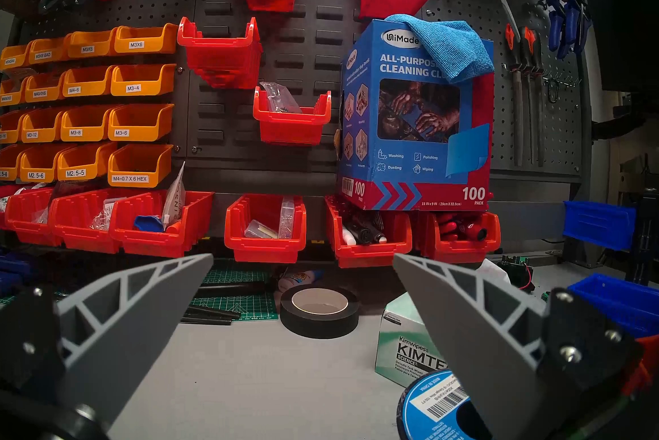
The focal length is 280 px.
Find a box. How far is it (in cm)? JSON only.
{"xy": [417, 132], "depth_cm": 33.8}
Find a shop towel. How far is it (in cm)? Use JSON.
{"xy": [452, 44], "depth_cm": 30.8}
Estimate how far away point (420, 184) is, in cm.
34.6
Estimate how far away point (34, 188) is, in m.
0.413
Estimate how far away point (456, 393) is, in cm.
13.3
